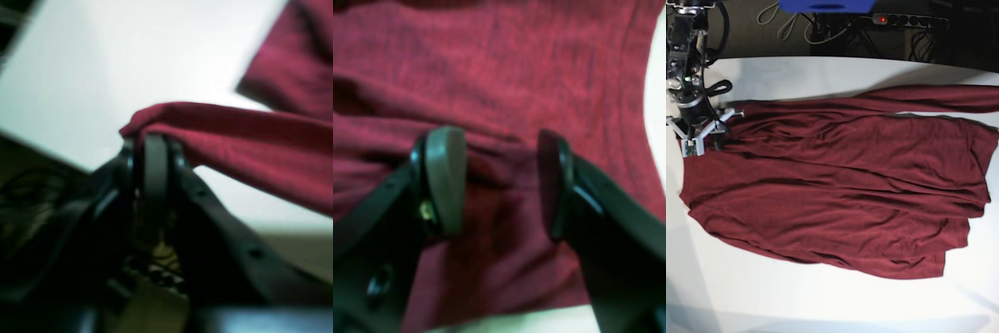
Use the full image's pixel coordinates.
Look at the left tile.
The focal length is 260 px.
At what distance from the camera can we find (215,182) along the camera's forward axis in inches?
8.58

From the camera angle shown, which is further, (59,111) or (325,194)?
(59,111)

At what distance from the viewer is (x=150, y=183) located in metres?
0.101

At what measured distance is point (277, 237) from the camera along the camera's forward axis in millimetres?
206

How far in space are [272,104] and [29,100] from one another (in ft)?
0.753

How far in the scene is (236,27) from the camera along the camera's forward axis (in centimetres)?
26.2

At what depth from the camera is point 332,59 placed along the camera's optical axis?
0.247 m

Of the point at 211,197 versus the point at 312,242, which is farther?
the point at 312,242

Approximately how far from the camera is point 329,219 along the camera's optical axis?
0.207 meters

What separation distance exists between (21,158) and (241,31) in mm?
1021

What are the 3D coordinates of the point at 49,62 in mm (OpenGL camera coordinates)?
(-121, 107, -259)

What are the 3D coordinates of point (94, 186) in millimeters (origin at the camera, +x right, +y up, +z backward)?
(-25, -7, -87)

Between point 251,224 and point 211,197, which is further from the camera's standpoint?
point 251,224

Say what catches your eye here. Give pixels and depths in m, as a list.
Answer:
- t-shirt (311, 157): 0.194 m

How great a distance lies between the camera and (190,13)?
0.882 feet

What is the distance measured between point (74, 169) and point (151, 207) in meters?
0.151

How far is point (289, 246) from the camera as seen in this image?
0.668ft

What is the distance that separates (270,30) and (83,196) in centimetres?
25.8
